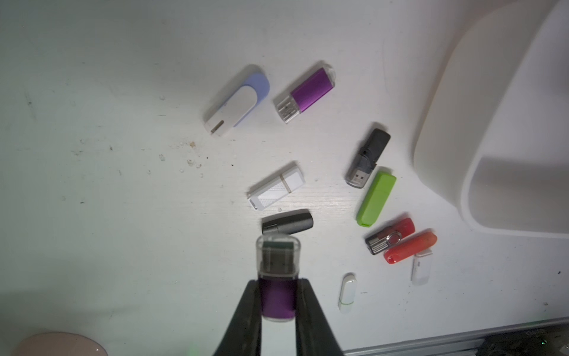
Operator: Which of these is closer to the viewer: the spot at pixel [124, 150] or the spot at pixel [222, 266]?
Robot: The spot at pixel [124, 150]
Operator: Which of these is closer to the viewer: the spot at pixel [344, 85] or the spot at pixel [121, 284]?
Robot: The spot at pixel [344, 85]
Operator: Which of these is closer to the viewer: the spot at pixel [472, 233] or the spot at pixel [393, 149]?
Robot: The spot at pixel [393, 149]
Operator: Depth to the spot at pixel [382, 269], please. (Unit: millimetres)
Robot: ~254 mm
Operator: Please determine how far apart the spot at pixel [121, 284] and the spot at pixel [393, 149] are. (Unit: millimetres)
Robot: ~303 mm
